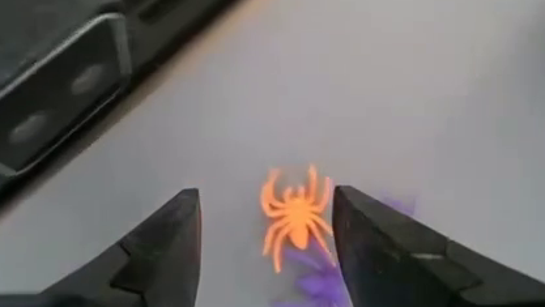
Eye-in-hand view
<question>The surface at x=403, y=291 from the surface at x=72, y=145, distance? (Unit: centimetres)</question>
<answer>A string stretched from the surface at x=403, y=291 to the surface at x=72, y=145 would measure 9.8 cm.</answer>
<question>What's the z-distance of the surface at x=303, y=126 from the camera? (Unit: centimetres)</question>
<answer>From where the picture was taken, the surface at x=303, y=126 is about 14.5 cm away.</answer>
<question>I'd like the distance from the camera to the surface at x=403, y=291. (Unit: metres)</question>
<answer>The estimated depth of the surface at x=403, y=291 from the camera is 0.075 m.</answer>
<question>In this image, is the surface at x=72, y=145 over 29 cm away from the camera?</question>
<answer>No</answer>
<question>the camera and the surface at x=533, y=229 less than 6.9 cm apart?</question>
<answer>No</answer>
